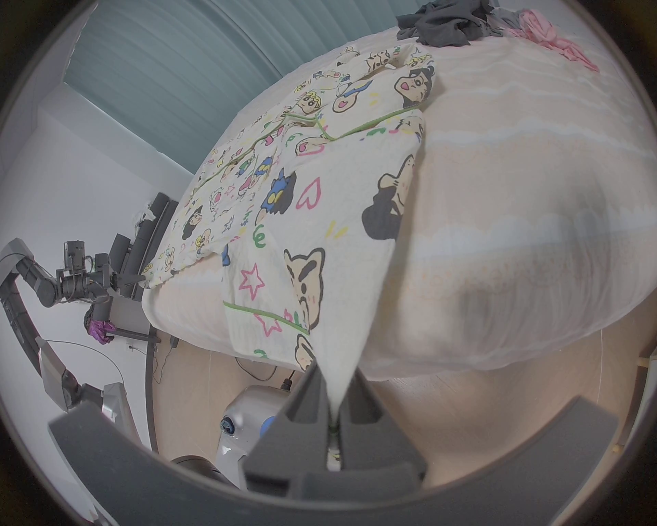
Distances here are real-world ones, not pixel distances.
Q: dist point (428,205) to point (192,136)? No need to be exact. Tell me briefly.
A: Roughly 2437 mm.
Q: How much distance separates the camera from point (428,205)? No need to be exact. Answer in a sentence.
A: It's 83 mm away.
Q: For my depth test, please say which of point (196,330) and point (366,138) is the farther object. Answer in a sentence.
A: That would be point (196,330).
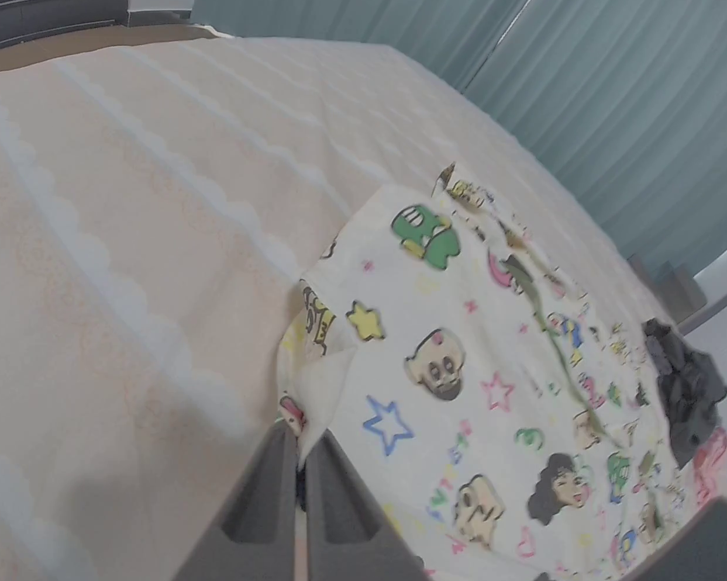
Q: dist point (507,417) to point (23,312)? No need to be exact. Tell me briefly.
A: Roughly 246 mm.
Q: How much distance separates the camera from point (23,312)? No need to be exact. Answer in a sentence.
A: It's 70 mm away.
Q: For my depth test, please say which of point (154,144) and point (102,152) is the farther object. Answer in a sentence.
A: That would be point (154,144).
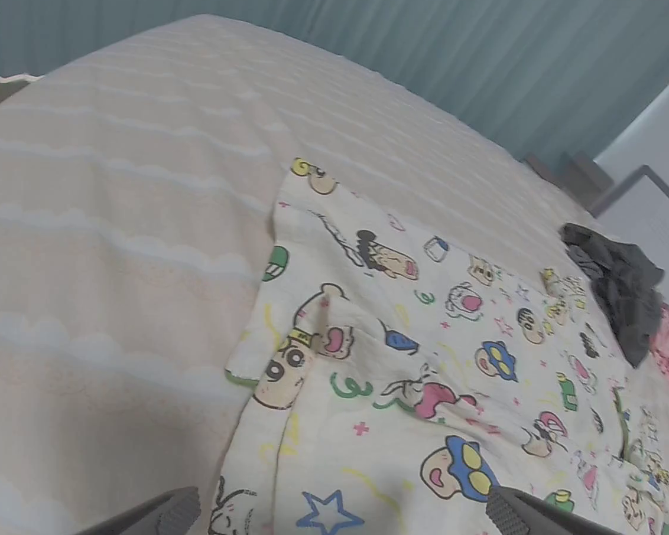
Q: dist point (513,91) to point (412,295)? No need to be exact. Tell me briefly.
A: Roughly 1572 mm.
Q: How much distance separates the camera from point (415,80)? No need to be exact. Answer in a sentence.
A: It's 1272 mm away.
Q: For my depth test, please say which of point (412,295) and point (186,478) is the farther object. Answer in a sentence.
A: That would be point (412,295).
